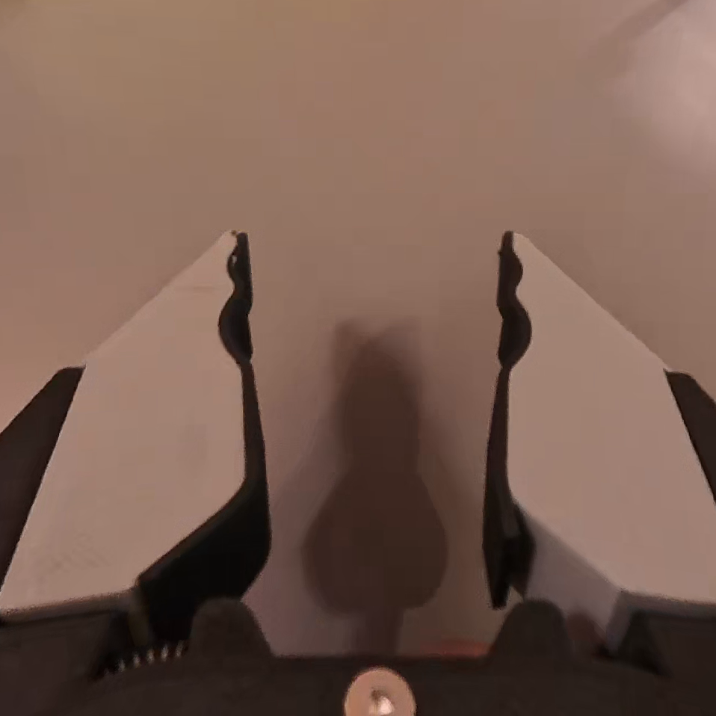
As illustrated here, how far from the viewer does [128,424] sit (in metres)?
0.084

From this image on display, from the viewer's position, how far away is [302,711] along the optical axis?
0.053 m

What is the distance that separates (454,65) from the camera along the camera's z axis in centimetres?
23.9

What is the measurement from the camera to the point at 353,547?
164mm

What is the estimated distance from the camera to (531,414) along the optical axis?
84mm

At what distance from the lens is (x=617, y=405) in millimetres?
85

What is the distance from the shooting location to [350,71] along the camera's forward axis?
23.6cm
